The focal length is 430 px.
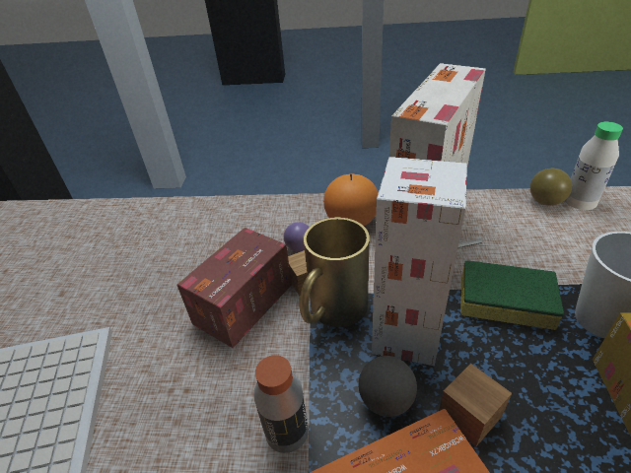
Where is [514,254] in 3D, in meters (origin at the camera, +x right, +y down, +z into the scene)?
(0.273, 0.025, 0.597)

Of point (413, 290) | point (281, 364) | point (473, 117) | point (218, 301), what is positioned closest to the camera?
point (281, 364)

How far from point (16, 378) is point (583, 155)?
778mm

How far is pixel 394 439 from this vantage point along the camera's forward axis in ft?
1.274

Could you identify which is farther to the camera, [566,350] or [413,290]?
[566,350]

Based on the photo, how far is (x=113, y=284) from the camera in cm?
60.3

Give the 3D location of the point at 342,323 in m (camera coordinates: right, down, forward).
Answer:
(0.032, 0.103, 0.515)

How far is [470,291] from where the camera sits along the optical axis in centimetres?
51.0

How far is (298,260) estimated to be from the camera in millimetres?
559

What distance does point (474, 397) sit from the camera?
0.395 meters

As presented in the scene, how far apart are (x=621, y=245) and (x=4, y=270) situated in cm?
81.3

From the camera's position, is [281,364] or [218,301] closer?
[281,364]

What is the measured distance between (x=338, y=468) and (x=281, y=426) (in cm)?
6.0

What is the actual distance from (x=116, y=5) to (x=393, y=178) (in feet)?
6.118

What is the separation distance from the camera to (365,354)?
0.488 metres

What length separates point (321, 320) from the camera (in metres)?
0.523

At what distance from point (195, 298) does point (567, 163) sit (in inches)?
92.72

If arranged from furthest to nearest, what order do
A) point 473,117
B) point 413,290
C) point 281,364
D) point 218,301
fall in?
point 473,117, point 218,301, point 413,290, point 281,364

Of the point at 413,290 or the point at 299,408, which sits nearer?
the point at 299,408

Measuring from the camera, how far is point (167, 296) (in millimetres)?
579

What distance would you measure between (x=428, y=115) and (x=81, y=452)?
0.478m

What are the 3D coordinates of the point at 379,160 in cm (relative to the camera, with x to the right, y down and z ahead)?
(35.5, -42.7, 242.3)

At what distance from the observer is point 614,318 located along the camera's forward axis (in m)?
0.457
